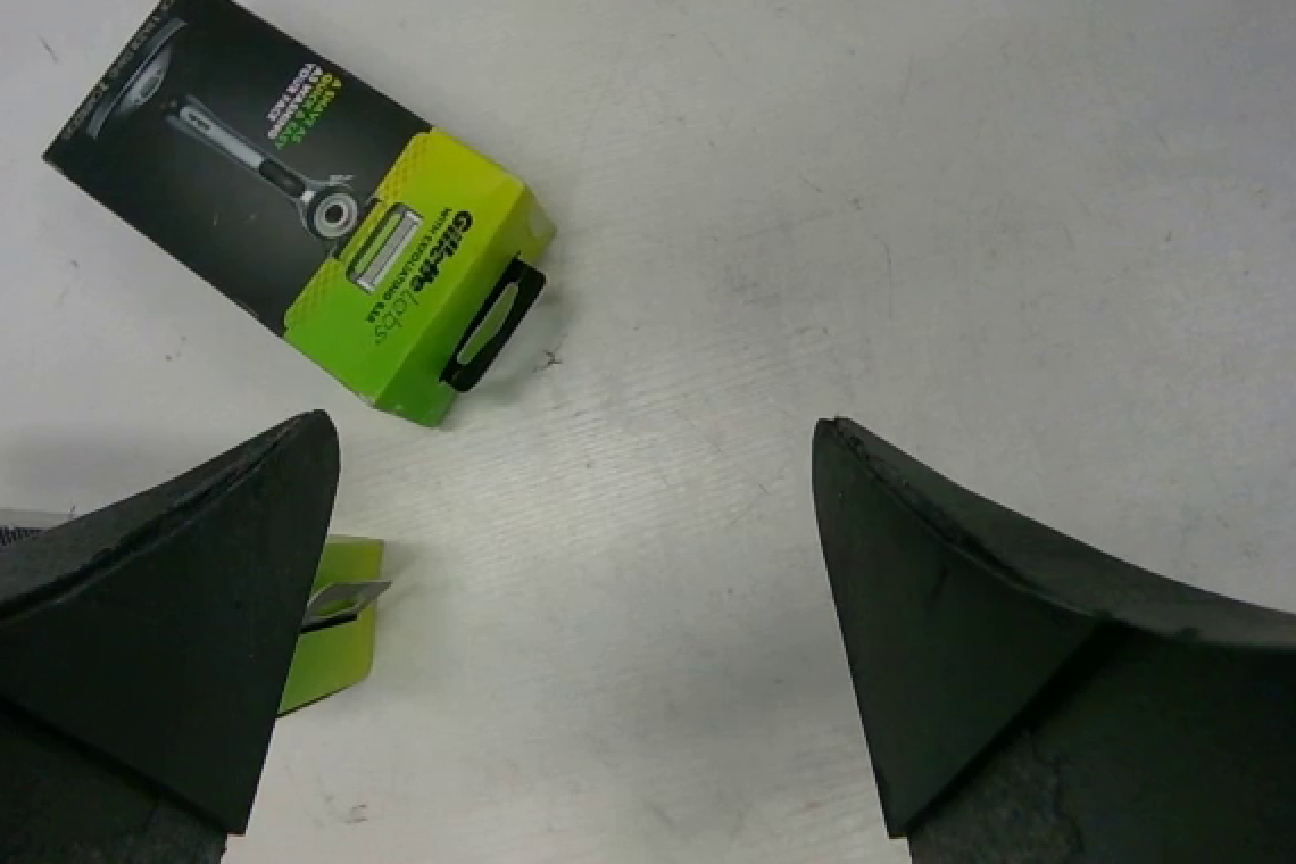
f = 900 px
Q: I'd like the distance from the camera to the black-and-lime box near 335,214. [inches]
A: I'd say 13.0 in.
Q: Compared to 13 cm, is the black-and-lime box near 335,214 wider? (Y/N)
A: N
